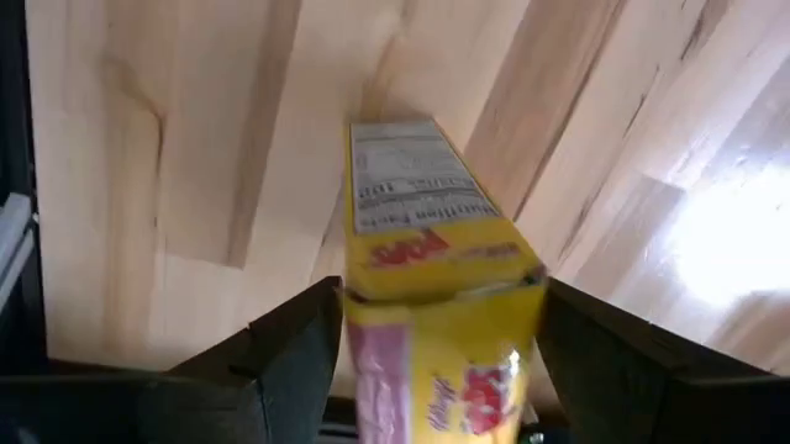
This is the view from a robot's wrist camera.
Q: What is the distance that the fingertips are from the yellow cereal box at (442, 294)?
A: About 0.031 metres.
